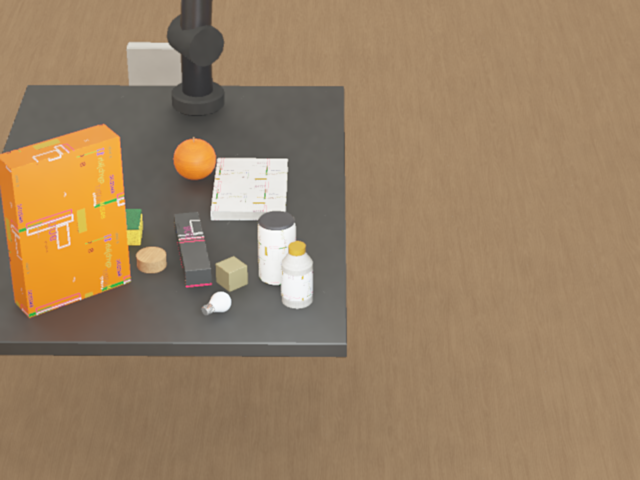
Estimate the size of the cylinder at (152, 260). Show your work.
Actual size: about 5.0 cm
Edge pixels: (137, 260), (165, 260)
Size in pixels = 165 - 137 = 28 px
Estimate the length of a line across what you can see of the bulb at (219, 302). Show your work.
Actual size: about 4.5 cm
Edge pixels: (205, 305), (230, 300)
Size in pixels = sqrt((230 - 205)^2 + (305 - 300)^2) = 25 px
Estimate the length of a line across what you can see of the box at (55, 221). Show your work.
Actual size: about 20.7 cm
Edge pixels: (6, 228), (124, 213)
Size in pixels = sqrt((124 - 6)^2 + (228 - 213)^2) = 119 px
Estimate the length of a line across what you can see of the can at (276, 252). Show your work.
Actual size: about 13.4 cm
Edge pixels: (276, 210), (276, 285)
Size in pixels = 285 - 210 = 75 px
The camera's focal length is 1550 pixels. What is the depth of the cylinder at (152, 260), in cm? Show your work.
Distance = focal length * actual size / size in pixels = 1550 * 5.0 / 28 = 276.8 cm
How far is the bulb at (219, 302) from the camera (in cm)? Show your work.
Distance = focal length * actual size / size in pixels = 1550 * 4.5 / 25 = 279.0 cm
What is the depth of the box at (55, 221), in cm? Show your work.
Distance = focal length * actual size / size in pixels = 1550 * 20.7 / 119 = 269.6 cm
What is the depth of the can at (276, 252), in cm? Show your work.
Distance = focal length * actual size / size in pixels = 1550 * 13.4 / 75 = 276.9 cm
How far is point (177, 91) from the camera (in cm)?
334.1
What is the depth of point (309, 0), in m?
5.370
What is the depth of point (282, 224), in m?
2.713
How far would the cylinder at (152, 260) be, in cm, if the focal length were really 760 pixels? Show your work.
Distance = focal length * actual size / size in pixels = 760 * 5.0 / 28 = 135.7 cm
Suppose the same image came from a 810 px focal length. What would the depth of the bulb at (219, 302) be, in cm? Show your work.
Distance = focal length * actual size / size in pixels = 810 * 4.5 / 25 = 145.8 cm
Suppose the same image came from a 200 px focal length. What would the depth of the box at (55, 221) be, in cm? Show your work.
Distance = focal length * actual size / size in pixels = 200 * 20.7 / 119 = 34.8 cm
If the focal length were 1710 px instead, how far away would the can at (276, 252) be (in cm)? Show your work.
Distance = focal length * actual size / size in pixels = 1710 * 13.4 / 75 = 305.5 cm
